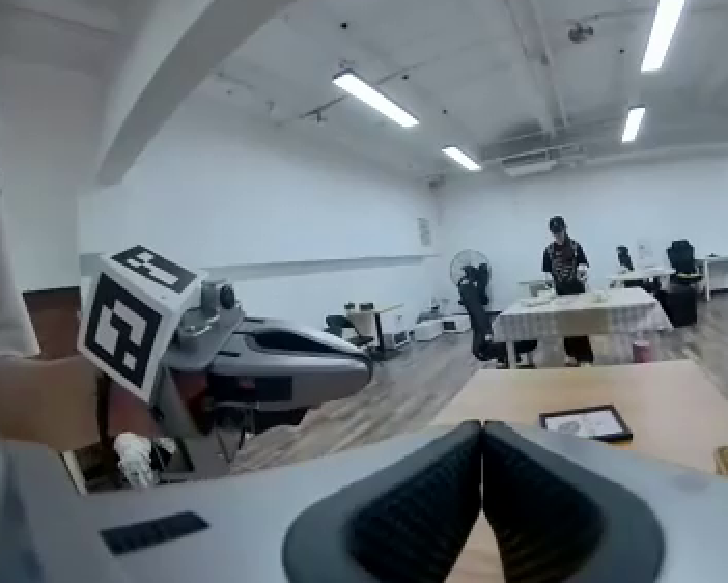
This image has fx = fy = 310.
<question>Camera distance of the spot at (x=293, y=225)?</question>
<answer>approx. 4.311m</answer>
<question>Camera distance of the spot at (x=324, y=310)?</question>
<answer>approx. 4.734m</answer>
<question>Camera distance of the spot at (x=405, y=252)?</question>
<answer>approx. 6.234m</answer>
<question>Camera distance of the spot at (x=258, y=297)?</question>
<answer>approx. 3.947m</answer>
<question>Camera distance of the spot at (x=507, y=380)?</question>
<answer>approx. 1.055m</answer>
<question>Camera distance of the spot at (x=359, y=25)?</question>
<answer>approx. 2.595m</answer>
